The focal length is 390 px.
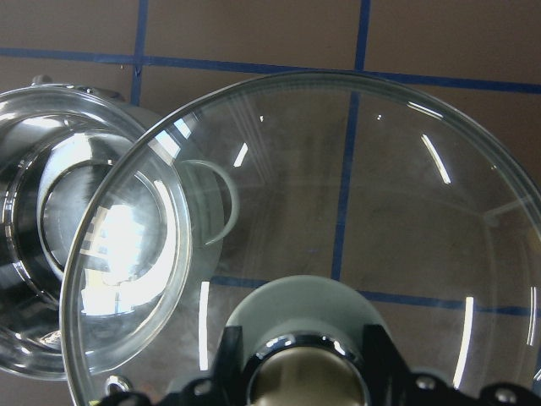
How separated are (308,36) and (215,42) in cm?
10.1

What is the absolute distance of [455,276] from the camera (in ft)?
1.342

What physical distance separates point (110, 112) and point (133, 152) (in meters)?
0.128

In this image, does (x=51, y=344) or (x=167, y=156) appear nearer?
(x=167, y=156)

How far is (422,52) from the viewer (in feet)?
1.352

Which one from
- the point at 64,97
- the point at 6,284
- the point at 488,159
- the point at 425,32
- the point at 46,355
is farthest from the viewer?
the point at 425,32

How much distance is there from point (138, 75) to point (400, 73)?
0.937 feet

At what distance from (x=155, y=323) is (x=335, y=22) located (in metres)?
0.345

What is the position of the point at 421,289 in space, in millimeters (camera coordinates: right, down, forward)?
(162, 99, 434)

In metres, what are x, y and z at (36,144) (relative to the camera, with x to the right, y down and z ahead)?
(-0.227, -0.053, 0.370)

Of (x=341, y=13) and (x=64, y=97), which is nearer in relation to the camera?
(x=64, y=97)

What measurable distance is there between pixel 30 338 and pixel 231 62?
13.19 inches

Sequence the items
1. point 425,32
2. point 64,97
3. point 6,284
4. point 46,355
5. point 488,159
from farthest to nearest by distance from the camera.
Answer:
1. point 425,32
2. point 6,284
3. point 46,355
4. point 64,97
5. point 488,159

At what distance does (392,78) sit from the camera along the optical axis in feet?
1.368

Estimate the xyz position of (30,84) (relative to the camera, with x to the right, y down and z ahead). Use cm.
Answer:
(-27.9, -13.2, 44.2)

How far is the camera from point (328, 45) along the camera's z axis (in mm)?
418

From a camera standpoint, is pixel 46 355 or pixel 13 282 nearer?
pixel 46 355

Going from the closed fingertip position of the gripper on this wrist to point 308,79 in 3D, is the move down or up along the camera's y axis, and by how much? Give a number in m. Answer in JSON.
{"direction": "up", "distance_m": 0.125}

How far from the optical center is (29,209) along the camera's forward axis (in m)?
0.398

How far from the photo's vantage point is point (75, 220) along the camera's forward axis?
0.411 m

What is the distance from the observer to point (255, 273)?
14.44 inches

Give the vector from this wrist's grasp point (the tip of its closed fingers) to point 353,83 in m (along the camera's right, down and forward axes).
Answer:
(0.031, -0.123, 0.051)

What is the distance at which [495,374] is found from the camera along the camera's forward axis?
1.249ft

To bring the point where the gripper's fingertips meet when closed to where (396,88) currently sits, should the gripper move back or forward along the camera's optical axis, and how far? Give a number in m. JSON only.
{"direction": "forward", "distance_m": 0.047}

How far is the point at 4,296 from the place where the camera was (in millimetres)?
370

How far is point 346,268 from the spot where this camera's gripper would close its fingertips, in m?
0.290

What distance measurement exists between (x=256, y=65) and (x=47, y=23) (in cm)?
24.1
